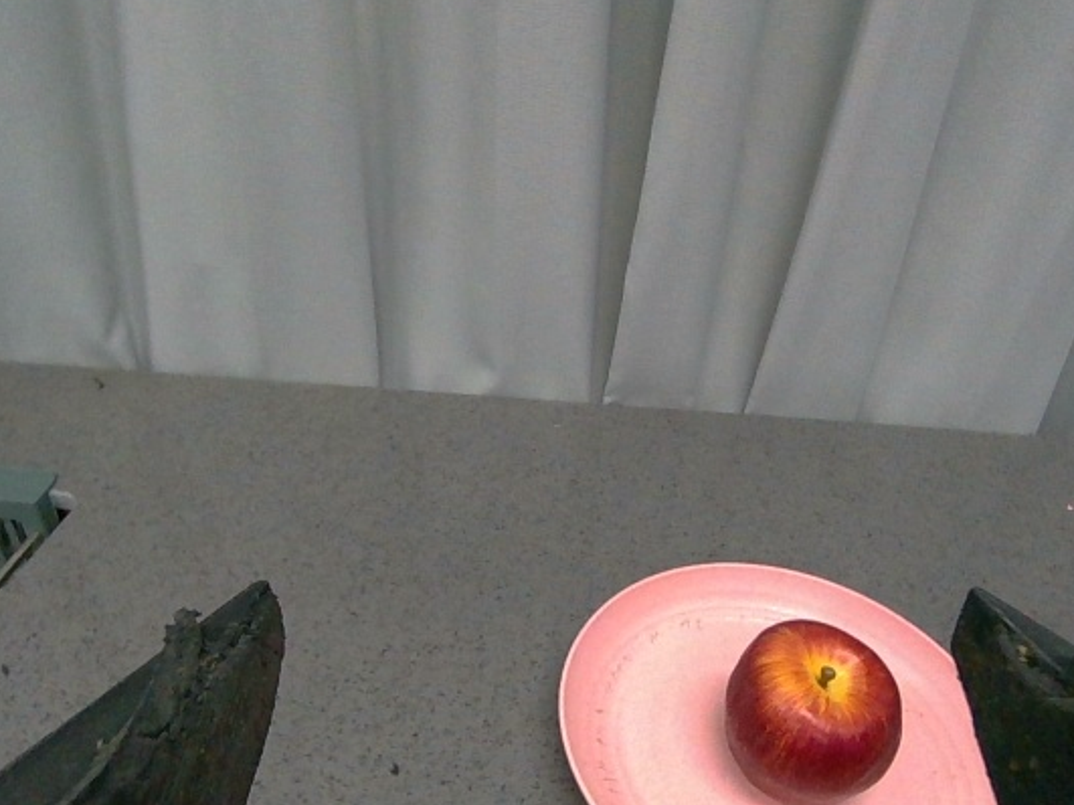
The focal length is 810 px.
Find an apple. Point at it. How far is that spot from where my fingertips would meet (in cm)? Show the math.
Where the fingertips would meet: at (618, 612), depth ≈ 10.2 cm
Apple: at (814, 700), depth ≈ 35.9 cm
Ahead = object depth − fingertip depth = 35.9 − 10.2 = 25.7 cm
Right of the fingertips ≈ 11.4 cm
Down from the fingertips ≈ 8.7 cm
Distance = √(ahead² + right² + down²) = √(25.7² + 11.4² + 8.7²) = 29.4 cm
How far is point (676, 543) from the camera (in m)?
0.564
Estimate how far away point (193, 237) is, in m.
0.661
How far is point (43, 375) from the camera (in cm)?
71.3
